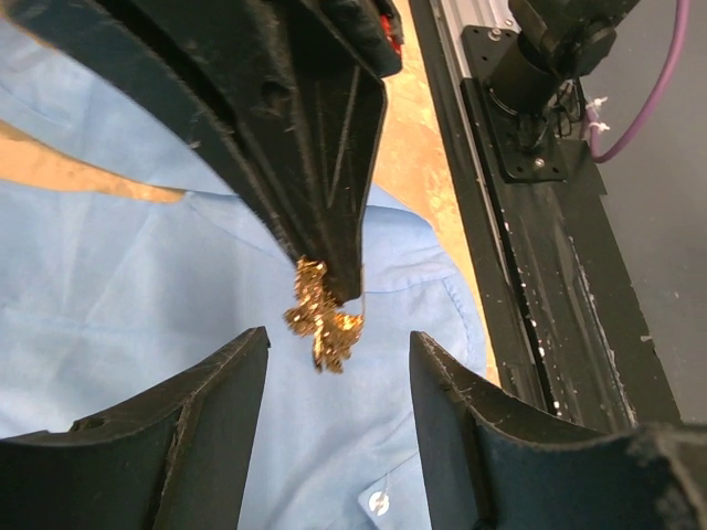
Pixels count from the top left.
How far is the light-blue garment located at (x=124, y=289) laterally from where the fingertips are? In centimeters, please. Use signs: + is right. -15
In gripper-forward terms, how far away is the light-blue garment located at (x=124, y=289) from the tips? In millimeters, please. 102
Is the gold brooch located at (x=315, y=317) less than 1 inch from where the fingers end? Yes.
